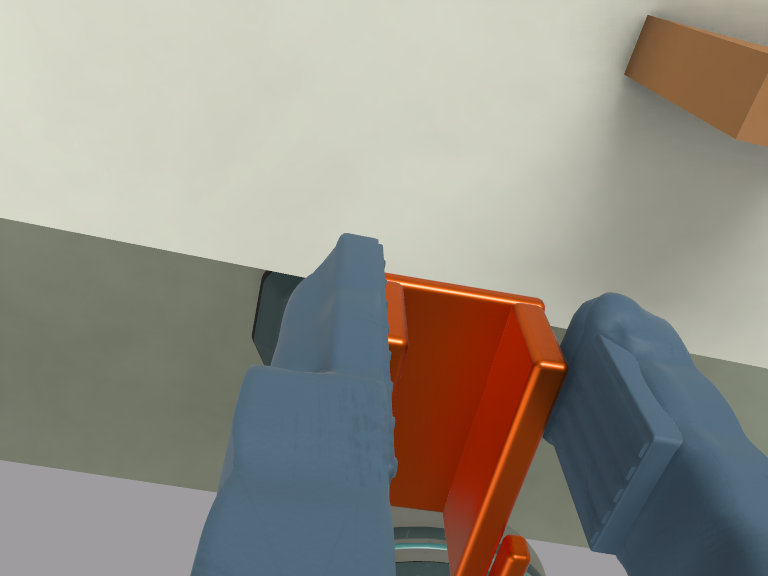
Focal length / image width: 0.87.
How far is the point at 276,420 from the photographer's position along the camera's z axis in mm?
84

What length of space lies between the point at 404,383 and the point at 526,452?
3.6cm

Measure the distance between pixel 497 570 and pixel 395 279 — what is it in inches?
2.93

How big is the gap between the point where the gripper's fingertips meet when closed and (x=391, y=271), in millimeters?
255

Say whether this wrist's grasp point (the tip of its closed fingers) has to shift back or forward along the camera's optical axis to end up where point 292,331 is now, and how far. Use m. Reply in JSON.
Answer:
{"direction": "back", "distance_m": 0.029}

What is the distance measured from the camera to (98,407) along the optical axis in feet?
5.21

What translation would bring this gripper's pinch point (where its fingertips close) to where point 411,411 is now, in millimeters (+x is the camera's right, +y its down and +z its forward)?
(10, 28, 23)

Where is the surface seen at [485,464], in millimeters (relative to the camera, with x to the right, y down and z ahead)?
(24, 42, 159)

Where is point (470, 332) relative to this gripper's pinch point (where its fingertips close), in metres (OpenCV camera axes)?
(0.024, 0.007, 0.012)

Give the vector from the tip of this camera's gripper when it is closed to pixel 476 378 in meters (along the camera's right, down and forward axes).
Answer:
(0.026, 0.019, 0.018)

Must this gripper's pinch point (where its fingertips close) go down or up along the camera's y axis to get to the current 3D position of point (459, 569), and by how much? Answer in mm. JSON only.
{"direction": "down", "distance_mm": 66}

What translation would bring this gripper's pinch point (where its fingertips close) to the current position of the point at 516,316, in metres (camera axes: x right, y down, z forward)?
(0.033, 0.003, 0.004)

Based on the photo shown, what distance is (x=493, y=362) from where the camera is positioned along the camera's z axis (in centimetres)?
16.6

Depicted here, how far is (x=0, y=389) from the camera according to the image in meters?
1.55

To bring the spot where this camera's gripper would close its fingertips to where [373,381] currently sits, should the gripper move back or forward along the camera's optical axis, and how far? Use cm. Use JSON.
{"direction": "back", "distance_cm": 5.5}

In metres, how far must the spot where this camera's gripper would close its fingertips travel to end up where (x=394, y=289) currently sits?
0.006

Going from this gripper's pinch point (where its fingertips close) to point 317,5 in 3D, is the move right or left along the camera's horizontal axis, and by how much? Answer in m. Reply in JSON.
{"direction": "left", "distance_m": 0.030}

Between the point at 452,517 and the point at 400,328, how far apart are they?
0.07 m

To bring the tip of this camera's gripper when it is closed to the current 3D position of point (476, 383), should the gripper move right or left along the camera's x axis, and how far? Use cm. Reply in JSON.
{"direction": "right", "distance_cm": 2.6}

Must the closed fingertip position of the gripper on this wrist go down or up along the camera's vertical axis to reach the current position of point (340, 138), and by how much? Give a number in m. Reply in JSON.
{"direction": "up", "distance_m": 0.085}
